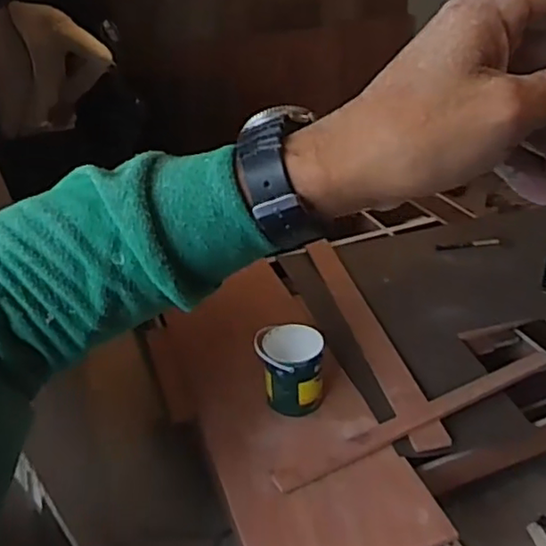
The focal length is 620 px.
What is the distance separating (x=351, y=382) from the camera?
191.8 cm

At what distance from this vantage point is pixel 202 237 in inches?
11.48

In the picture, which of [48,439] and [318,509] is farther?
[48,439]

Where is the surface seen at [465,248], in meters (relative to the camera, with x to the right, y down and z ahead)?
(0.769, -0.097, 2.504)

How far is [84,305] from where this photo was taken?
1.022 feet

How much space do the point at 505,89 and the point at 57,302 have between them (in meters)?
0.23

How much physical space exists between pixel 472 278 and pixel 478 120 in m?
2.31

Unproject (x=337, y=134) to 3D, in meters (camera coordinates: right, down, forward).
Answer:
(0.028, -0.060, 0.269)

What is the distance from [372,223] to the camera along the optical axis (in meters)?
2.93

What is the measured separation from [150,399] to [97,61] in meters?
1.31

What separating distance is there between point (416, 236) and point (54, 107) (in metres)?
1.56

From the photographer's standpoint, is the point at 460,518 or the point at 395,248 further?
the point at 395,248

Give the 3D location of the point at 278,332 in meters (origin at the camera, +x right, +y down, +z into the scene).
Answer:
(0.015, 0.168, 1.764)

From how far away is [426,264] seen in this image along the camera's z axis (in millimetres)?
2560

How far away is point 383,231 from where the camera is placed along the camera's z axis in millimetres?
2856

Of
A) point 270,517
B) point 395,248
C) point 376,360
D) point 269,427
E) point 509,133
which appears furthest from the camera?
point 395,248

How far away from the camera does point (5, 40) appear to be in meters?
2.25

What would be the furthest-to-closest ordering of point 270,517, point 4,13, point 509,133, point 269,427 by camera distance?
point 4,13 > point 269,427 > point 270,517 > point 509,133

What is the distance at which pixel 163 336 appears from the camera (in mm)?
2142

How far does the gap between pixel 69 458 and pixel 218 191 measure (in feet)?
7.55

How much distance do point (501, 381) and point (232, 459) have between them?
776 mm

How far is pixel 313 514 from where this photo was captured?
1511mm

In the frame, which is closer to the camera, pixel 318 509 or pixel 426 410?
pixel 318 509
